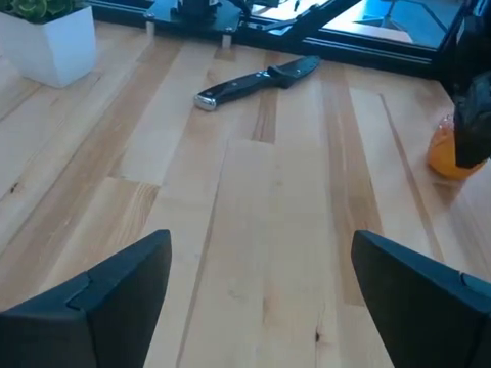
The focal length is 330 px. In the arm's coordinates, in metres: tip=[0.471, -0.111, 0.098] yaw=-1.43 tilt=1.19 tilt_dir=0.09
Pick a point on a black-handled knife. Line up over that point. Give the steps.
Black-handled knife: at (256, 83)
Where the gripper would land: (232, 365)
Gap right in the image ≈ 0.020 m
Gap up in the image ≈ 0.293 m
Image right, in the arm's axes = (cos(yaw), sin(yaw)) = (cos(-1.43), sin(-1.43)) = (0.140, -0.990)
Image up, in the arm's axes = (-sin(yaw), cos(yaw)) = (0.990, 0.140)
Move = gap right · image right + gap up · image up = 0.020 · (0.140, -0.990) + 0.293 · (0.990, 0.140) = (0.293, 0.021) m
Target = tip + move = (0.471, -0.111) + (0.293, 0.021) = (0.764, -0.090) m
Length of the move = √(0.293² + 0.021²) = 0.294 m
Lined up before the move (within 0.02 m)? 0.294 ≥ 0.02, so no
